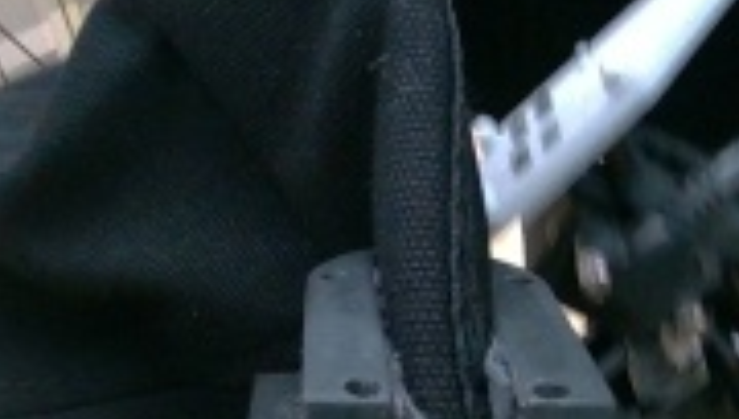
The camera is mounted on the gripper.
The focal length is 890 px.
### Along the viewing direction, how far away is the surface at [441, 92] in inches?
Close to 3.9 inches.

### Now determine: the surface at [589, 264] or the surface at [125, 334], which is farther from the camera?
The surface at [589, 264] is the farther one.

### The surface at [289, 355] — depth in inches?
That's 5.5 inches.

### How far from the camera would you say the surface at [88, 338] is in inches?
Approximately 5.6 inches.

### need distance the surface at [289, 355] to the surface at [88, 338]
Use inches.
About 1.3 inches.

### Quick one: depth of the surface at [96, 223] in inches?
It's 5.2 inches away.

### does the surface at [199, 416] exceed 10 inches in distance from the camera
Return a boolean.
False

